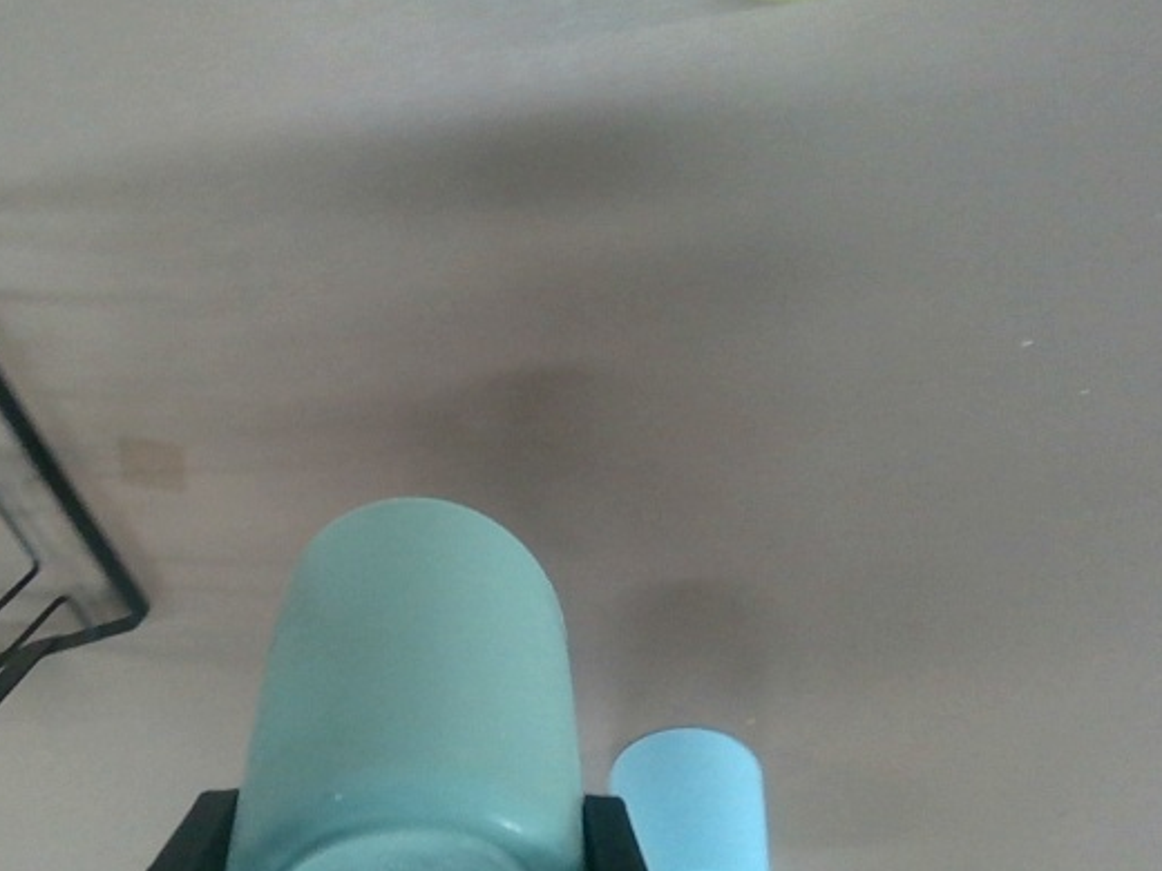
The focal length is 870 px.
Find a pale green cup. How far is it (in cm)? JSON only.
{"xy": [407, 865], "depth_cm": 12.8}
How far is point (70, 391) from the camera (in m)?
0.361
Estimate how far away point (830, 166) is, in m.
0.297
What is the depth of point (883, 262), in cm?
31.0
